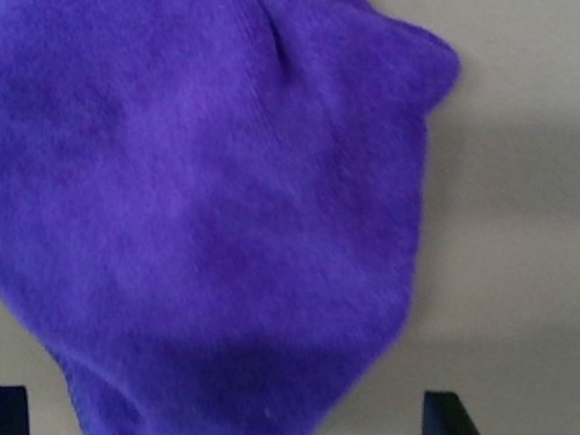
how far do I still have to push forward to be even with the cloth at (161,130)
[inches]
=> 1.1
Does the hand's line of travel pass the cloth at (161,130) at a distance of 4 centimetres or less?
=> no
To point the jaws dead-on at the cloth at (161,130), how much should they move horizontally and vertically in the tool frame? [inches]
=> 0.8 left, 2.6 up
